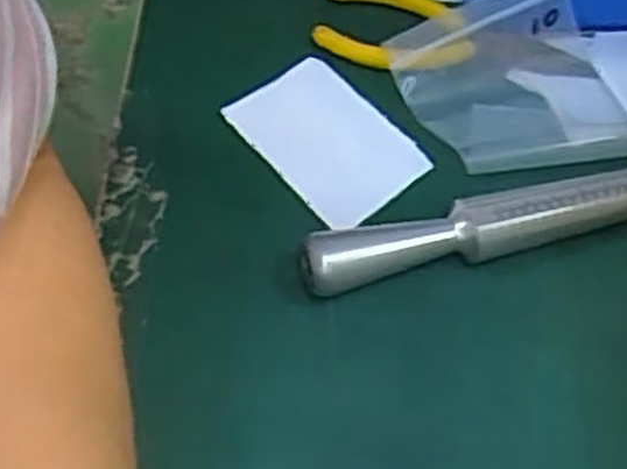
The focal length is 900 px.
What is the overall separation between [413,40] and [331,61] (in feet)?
0.12

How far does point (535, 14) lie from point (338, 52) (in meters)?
0.09

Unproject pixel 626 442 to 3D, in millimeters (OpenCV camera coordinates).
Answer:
(107, 71, 311)

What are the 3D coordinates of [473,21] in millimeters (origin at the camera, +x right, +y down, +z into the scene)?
(68, -91, 375)

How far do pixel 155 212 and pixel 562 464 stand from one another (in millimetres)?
173

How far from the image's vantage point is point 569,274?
339 mm

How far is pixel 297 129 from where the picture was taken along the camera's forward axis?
1.224 feet

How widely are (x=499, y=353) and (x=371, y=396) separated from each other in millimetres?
50

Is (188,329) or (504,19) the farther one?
(504,19)

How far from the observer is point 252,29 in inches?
16.09

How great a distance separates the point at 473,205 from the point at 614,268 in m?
0.06

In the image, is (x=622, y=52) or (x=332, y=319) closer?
(x=332, y=319)

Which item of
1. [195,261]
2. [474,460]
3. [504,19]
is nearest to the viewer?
[474,460]

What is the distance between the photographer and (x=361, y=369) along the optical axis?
0.32m

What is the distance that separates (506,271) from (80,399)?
16.5 cm

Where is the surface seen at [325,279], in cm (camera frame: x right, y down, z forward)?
(0.5, 1.6, 32.0)

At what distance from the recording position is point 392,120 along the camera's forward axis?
37.5cm

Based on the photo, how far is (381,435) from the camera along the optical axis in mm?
309

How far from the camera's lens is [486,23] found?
37.6cm

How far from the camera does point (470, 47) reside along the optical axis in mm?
387

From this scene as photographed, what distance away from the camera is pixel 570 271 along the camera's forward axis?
0.34m

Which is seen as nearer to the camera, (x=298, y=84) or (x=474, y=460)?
(x=474, y=460)

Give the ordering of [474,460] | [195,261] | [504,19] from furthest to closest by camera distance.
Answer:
1. [504,19]
2. [195,261]
3. [474,460]
